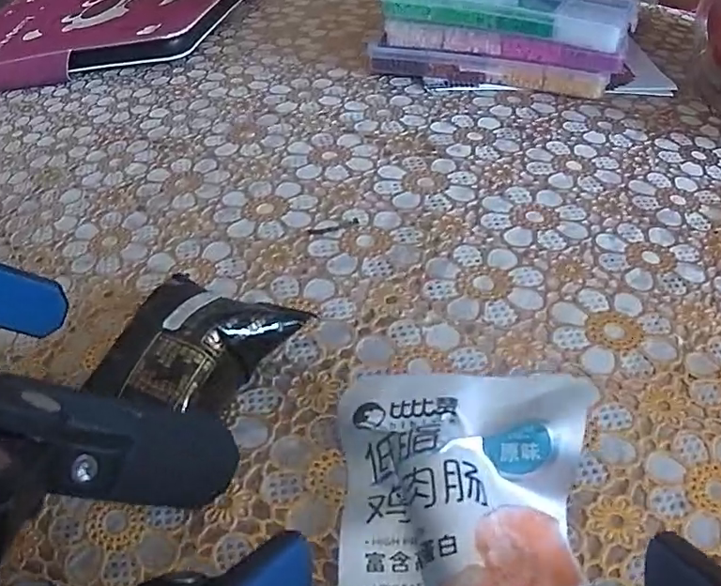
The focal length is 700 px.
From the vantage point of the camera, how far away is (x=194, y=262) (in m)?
0.265

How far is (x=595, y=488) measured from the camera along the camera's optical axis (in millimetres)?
180

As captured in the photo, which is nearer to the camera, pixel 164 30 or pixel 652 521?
pixel 652 521

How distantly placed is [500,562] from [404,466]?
0.037 m

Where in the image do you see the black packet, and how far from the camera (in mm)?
(197,350), 189 mm

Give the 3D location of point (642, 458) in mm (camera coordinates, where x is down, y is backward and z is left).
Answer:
(47, -185, -80)

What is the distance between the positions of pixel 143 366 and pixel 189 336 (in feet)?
0.051

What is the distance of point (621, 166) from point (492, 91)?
0.089 m

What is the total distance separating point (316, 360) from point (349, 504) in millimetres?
57

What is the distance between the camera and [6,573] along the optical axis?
0.173m

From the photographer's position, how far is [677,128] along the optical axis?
0.325 metres

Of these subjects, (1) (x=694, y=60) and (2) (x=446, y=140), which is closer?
(2) (x=446, y=140)

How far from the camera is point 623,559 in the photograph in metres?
0.162

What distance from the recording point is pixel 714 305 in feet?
0.755

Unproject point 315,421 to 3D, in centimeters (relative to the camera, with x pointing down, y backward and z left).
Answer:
(3.7, -20.5, 1.4)

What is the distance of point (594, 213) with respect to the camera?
27.2 cm

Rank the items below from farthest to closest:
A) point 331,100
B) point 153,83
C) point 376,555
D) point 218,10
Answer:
point 218,10, point 153,83, point 331,100, point 376,555

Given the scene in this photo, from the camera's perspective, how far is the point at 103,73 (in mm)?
417

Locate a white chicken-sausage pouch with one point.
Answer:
(460, 538)
